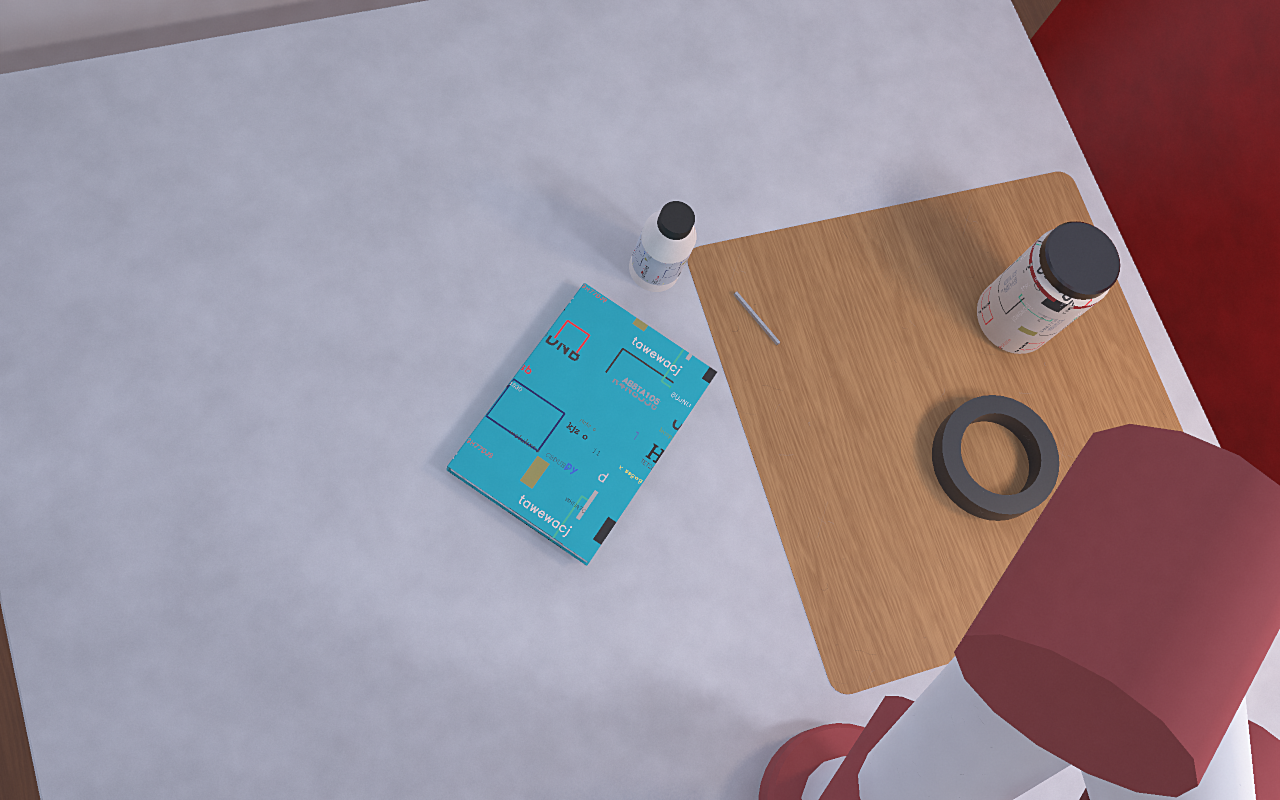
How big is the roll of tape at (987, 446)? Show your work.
Real span ≈ 10.9 cm
Opposite edges: (962, 404), (1027, 511)
Span in the image = √((1027 - 962)² + (511 - 404)²) = 125 px
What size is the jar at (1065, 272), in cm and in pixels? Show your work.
Real span ≈ 14.5 cm
Opposite edges: (991, 341), (1106, 235)
Span in the image = √((1106 - 991)² + (341 - 235)²) = 156 px
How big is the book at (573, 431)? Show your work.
Real span ≈ 20.8 cm
Opposite edges: (516, 516), (646, 325)
Span in the image = √((646 - 516)² + (516 - 325)²) = 231 px
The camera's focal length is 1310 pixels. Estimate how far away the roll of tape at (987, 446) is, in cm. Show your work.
Distance = focal length × real span / span in the image = 1310 × 10.9 / 125 = 114.2 cm
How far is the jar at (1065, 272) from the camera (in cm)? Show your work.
Distance = focal length × real span / span in the image = 1310 × 14.5 / 156 = 121.8 cm
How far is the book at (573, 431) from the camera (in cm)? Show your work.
Distance = focal length × real span / span in the image = 1310 × 20.8 / 231 = 118.0 cm
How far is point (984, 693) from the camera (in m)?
0.53
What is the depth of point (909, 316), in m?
1.22
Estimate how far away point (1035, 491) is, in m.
1.16
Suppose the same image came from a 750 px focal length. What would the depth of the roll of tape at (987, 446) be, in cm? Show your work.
Distance = focal length × real span / span in the image = 750 × 10.9 / 125 = 65.4 cm
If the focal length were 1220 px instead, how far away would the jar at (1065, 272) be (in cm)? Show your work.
Distance = focal length × real span / span in the image = 1220 × 14.5 / 156 = 113.4 cm
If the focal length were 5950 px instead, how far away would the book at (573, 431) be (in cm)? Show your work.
Distance = focal length × real span / span in the image = 5950 × 20.8 / 231 = 535.8 cm
